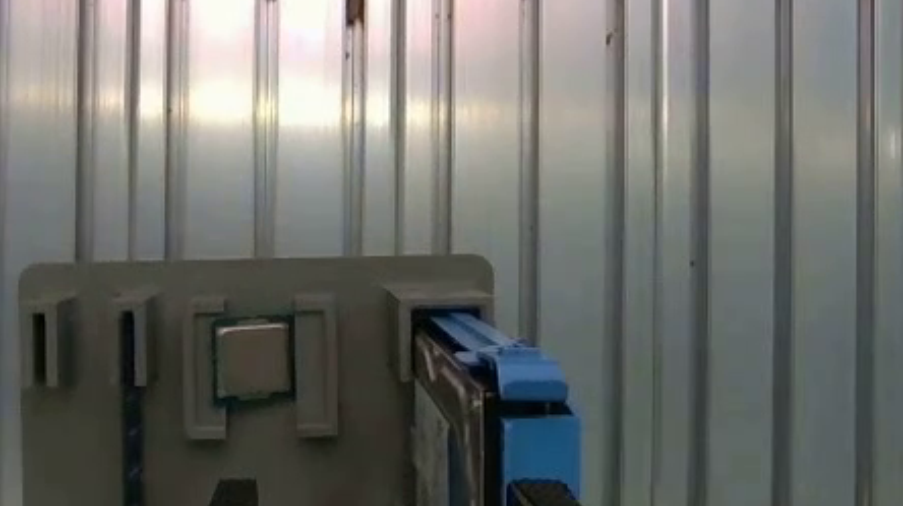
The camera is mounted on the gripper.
In reality, the small square silver chip near column 255, row 358 is 31mm wide.
The disk near column 499, row 421 has a depth from the camera of 206mm.
From where the picture was taken, the small square silver chip near column 255, row 358 is about 344mm away.
